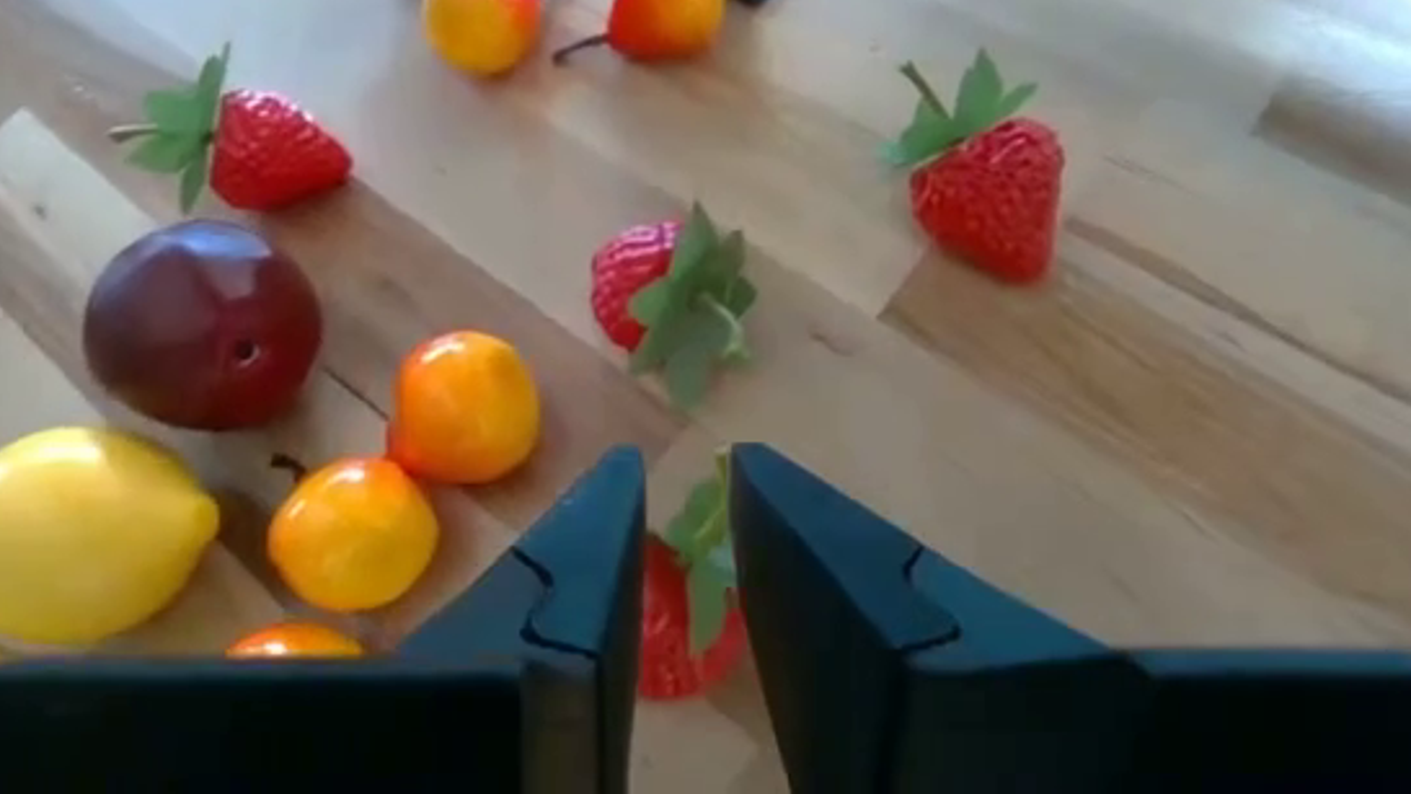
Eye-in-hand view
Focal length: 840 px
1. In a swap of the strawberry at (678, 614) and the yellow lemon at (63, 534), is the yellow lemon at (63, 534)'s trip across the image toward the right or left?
Right.
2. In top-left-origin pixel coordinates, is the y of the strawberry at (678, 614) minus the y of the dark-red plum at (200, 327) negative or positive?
Positive.
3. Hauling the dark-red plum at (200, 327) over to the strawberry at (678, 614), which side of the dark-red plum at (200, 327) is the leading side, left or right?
Right.
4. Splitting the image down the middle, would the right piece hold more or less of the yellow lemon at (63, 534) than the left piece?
Less.
